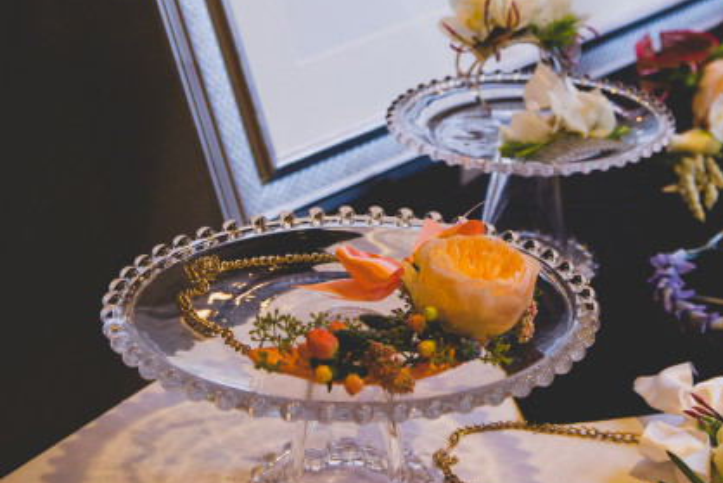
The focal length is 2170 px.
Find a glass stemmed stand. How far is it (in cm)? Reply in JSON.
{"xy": [327, 423], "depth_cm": 83.3}
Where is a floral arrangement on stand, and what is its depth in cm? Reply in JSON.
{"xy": [417, 331], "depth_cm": 80.8}
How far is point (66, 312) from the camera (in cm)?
124.0
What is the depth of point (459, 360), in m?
0.805
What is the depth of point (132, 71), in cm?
111.4
